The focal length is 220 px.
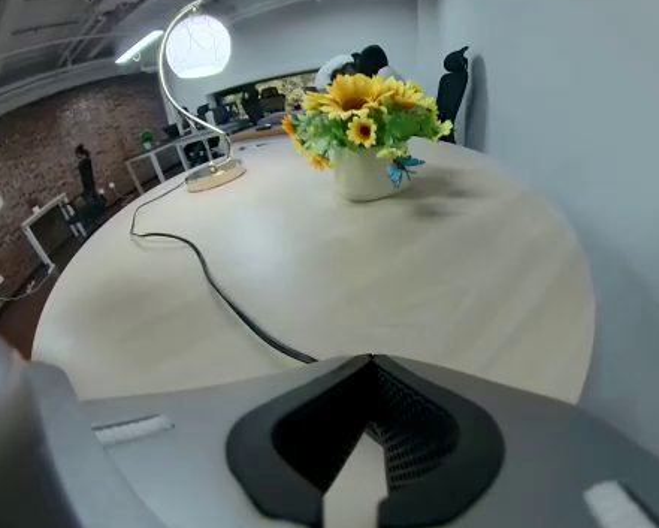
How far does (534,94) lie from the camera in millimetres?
488

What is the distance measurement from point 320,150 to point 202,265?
19.2 cm

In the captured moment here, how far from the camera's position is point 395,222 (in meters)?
0.244

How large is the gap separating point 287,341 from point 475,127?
1696 mm

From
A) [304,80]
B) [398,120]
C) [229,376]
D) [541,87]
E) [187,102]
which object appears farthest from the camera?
[187,102]

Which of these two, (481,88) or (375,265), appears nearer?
(375,265)

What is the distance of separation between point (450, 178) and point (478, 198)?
3.06 inches

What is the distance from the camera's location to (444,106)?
1.166 m

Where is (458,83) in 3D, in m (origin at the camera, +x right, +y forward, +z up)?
(0.793, 1.042, 1.196)

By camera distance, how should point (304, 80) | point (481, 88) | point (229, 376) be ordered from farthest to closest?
point (304, 80) → point (481, 88) → point (229, 376)

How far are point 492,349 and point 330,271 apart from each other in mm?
142

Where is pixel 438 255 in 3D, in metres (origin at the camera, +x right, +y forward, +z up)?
(0.100, 0.191, 0.007)

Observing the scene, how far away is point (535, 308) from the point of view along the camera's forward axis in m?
0.123

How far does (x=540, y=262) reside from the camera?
151mm

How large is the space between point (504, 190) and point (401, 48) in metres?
3.542

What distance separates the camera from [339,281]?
19.2 centimetres

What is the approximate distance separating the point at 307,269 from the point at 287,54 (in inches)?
164.29

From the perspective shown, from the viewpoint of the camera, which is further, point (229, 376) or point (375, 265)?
point (375, 265)

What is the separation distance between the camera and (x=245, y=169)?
1.749 ft

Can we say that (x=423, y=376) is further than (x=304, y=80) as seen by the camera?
No

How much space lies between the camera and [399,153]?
0.647ft

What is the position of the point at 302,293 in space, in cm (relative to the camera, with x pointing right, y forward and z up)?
(-2.3, 19.0, -2.5)

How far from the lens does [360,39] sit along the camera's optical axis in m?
2.311
